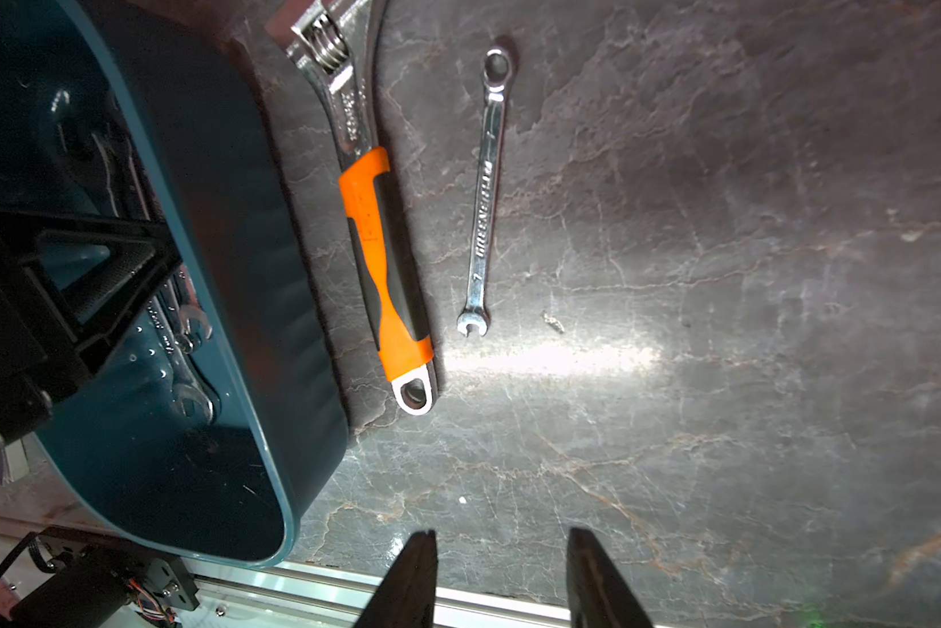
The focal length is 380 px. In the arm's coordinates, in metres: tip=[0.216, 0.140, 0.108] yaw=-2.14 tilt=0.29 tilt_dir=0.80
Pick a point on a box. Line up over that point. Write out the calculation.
Box: at (239, 236)
Spot straight below the gripper: (559, 365)
Gap right in the picture: about -0.123 m
Gap up in the picture: about 0.058 m
Picture right, in the arm's axes = (cos(yaw), sin(yaw)) = (cos(-2.14), sin(-2.14)) = (-0.539, -0.842)
Picture up, in the arm's axes = (-sin(yaw), cos(yaw)) = (0.842, -0.539)
Move = gap right * picture right + gap up * picture up = -0.123 * (-0.539, -0.842) + 0.058 * (0.842, -0.539) = (0.115, 0.072) m
Target = tip + move = (0.216, 0.140) + (0.115, 0.072) = (0.331, 0.212) m
Length of the move = sqrt(0.115^2 + 0.072^2) = 0.136 m
Lined up to begin with (within 0.02 m)? 0.136 >= 0.02, so no
